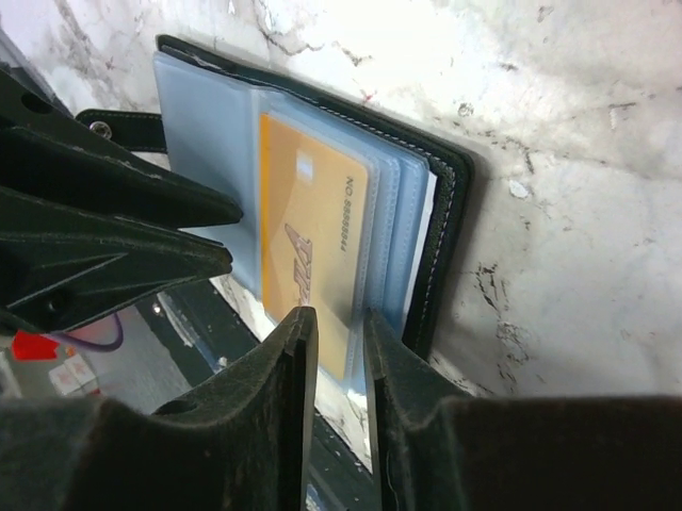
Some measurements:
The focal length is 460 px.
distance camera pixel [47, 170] Roughly 17.2 cm.
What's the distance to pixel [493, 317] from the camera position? Looks like 12.6 cm.
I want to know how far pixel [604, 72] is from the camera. Close to 8.8 cm.
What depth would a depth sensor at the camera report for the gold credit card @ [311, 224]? 15.5 cm.
